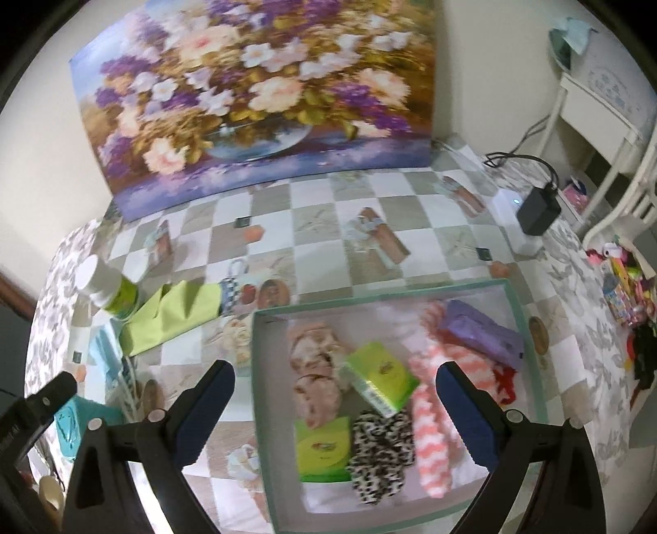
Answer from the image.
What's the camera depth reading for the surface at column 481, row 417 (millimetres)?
66 mm
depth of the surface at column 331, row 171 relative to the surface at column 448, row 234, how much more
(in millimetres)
70 mm
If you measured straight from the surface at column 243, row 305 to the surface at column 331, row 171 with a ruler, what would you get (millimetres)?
256 mm
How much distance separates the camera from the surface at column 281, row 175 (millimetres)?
374 mm
